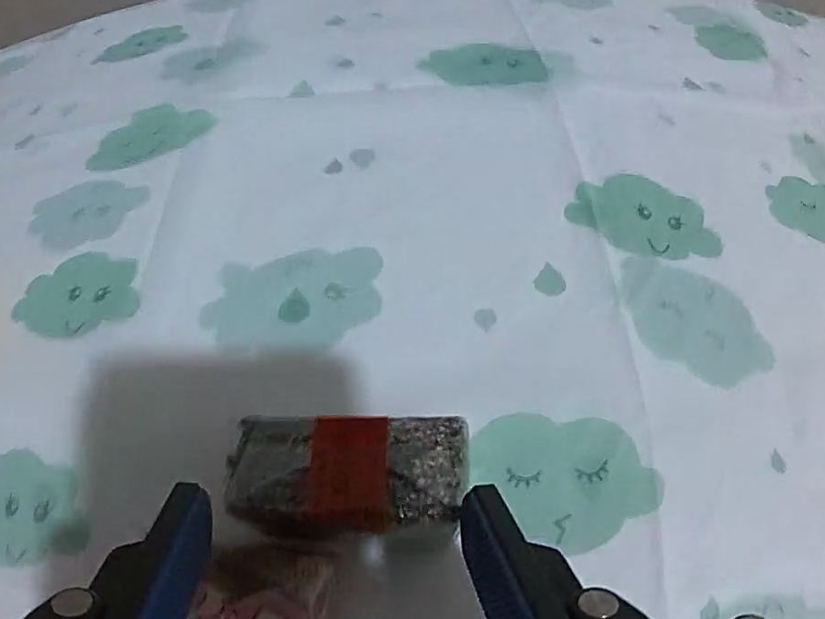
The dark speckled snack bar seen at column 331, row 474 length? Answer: I make the dark speckled snack bar seen at column 331, row 474 about 5.8 centimetres.
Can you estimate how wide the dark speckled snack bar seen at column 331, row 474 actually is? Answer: It's about 2.8 centimetres across.
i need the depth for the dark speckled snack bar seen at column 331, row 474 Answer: I'd say 13.1 centimetres.
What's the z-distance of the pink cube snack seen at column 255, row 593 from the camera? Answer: Close to 12.1 centimetres.
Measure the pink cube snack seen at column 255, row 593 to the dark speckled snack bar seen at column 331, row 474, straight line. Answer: ~3.4 centimetres
